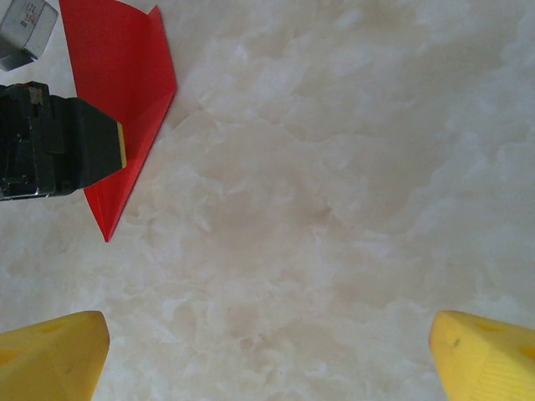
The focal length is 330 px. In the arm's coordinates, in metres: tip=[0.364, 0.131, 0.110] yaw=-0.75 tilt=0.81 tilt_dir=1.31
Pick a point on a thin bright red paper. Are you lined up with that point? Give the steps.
Thin bright red paper: at (123, 71)
Going straight down, the gripper lands at: (348, 307)
Offset right in the image ≈ -0.172 m
Offset up in the image ≈ 0.187 m
Image right, in the arm's axes = (cos(yaw), sin(yaw)) = (cos(-0.75), sin(-0.75)) = (0.732, -0.682)
Image up, in the arm's axes = (-sin(yaw), cos(yaw)) = (0.682, 0.732)
Move = offset right · image right + offset up · image up = -0.172 · (0.732, -0.682) + 0.187 · (0.682, 0.732) = (0.002, 0.254) m
Goal = tip + move = (0.364, 0.131) + (0.002, 0.254) = (0.366, 0.385) m
Length of the move = √(0.002² + 0.254²) = 0.254 m
Lined up (within 0.02 m)? 0.254 ≥ 0.02, so no
